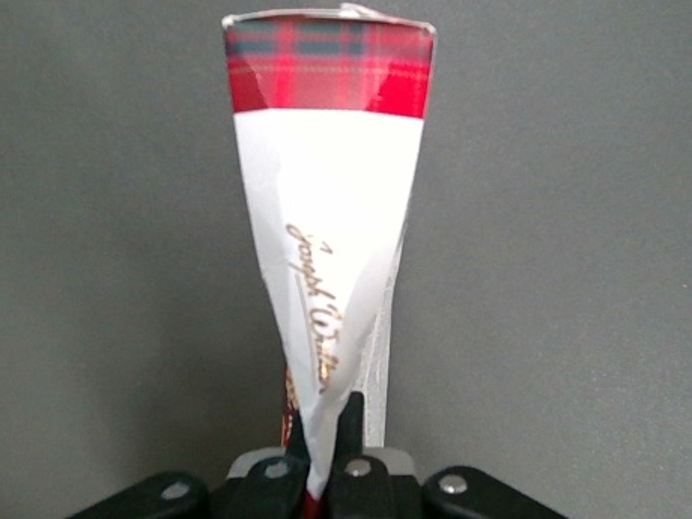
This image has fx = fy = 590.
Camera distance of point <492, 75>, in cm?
21.2

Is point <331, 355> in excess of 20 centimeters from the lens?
No.

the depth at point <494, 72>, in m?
0.212

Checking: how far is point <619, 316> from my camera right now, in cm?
22.8

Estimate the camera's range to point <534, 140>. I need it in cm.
21.7

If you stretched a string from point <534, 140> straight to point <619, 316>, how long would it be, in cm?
7.8

